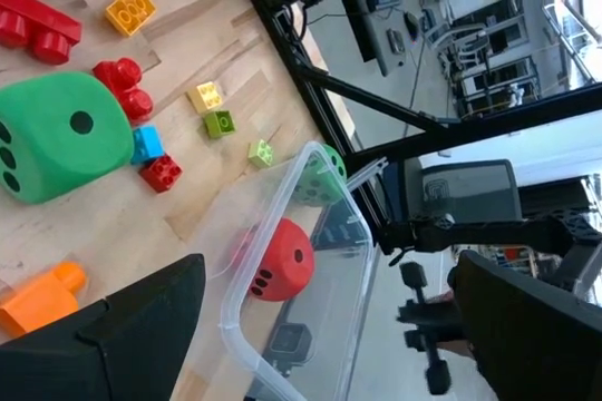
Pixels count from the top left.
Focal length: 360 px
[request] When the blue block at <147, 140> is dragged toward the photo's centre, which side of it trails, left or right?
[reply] Left
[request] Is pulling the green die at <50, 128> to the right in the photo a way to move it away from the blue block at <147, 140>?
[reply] No
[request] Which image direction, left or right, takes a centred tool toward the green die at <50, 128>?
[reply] Left
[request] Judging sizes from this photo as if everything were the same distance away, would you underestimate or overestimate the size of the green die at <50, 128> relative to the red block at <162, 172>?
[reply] Overestimate
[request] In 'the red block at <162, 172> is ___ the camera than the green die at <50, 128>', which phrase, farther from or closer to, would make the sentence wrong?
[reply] Closer to
